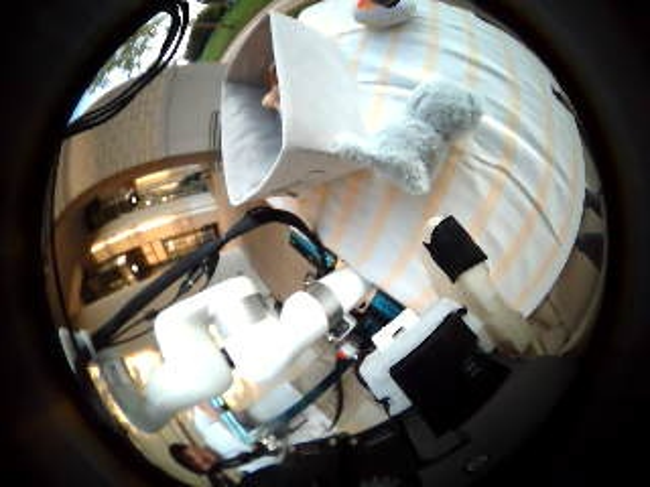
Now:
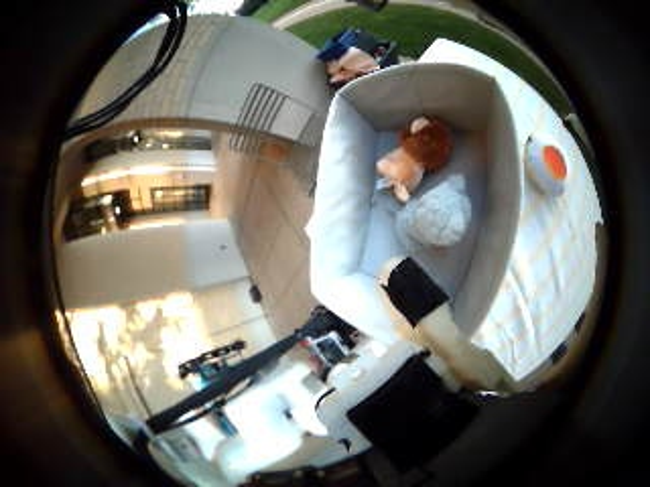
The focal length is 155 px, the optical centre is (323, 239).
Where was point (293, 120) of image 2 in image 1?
hidden
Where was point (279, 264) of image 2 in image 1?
[291, 270]
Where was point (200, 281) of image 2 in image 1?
hidden
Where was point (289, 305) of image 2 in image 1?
hidden
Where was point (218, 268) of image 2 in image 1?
hidden
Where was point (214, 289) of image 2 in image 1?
hidden
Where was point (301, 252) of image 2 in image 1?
hidden
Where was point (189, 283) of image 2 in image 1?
hidden
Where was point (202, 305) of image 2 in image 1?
hidden
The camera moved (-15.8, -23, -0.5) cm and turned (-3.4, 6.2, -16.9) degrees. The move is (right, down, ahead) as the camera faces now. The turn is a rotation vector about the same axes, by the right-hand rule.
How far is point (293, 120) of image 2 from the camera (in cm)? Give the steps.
Match in image 1: hidden, so can't triangulate
Depth by eye ≈ 105.2 cm
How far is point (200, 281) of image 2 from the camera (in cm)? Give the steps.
Match in image 1: hidden, so can't triangulate
Depth by eye ≈ 252.3 cm
